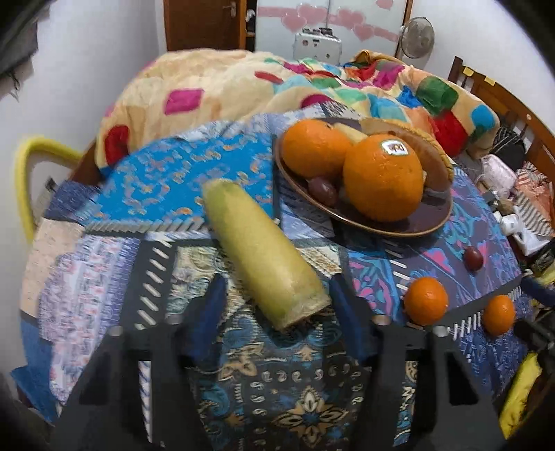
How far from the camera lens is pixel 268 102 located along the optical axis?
383mm

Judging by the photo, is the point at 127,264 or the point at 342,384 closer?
the point at 342,384

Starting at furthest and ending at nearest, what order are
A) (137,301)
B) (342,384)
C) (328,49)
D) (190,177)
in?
(328,49)
(190,177)
(137,301)
(342,384)

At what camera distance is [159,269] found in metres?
0.14

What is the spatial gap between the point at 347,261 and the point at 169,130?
439 mm

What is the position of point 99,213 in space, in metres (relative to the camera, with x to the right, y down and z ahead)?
(-0.186, -0.010, 0.165)

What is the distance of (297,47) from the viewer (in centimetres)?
117.6

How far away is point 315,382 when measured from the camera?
3.76 inches

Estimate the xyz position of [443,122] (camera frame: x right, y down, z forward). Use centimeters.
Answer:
(50.5, -30.8, 44.7)

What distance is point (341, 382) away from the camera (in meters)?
0.10

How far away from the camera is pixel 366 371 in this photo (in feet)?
0.32

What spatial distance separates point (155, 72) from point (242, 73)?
0.883 feet

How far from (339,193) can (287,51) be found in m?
1.92

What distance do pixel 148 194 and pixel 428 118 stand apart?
2.258 feet

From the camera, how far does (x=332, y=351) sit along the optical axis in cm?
10.8

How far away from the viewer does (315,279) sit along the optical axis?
10.8 cm

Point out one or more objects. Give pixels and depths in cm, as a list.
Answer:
- brown plate (430, 221): 15.1 cm
- yellow-green corn cob (264, 256): 11.2 cm

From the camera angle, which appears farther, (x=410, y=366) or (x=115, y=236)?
(x=115, y=236)
